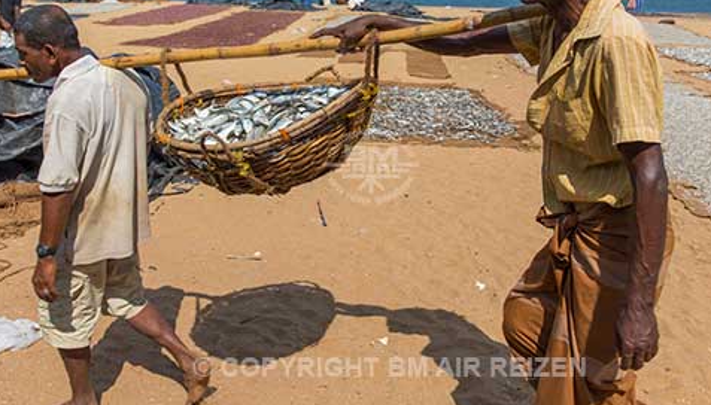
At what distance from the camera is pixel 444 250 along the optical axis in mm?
5538

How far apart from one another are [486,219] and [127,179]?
154 inches

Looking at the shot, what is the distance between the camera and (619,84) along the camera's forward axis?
2.03m

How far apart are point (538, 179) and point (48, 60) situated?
18.6 feet

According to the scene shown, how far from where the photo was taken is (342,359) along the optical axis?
4.02 m

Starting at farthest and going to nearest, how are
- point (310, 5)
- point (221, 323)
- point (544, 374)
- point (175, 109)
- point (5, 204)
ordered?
point (310, 5) > point (5, 204) > point (221, 323) > point (175, 109) > point (544, 374)

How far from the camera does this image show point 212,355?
160 inches

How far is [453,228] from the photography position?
19.6 feet

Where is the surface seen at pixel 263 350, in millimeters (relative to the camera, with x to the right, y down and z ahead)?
(-567, 910, 4095)

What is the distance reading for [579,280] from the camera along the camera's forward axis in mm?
2500

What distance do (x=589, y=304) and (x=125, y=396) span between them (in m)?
2.52

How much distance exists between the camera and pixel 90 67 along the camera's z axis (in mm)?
2887

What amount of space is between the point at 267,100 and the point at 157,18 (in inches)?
1014

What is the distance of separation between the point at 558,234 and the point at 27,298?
371 cm

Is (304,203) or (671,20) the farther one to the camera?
(671,20)

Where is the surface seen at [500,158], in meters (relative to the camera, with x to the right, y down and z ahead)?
(1.80, -0.55, 8.07)

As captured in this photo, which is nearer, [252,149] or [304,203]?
[252,149]

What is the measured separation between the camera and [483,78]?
45.7ft

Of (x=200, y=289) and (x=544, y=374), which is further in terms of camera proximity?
(x=200, y=289)

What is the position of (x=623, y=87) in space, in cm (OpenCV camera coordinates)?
(85, -36, 202)

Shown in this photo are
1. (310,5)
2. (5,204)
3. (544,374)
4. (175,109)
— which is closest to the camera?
(544,374)

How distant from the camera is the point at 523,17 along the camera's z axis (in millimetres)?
2817

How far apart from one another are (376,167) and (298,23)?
67.8 ft
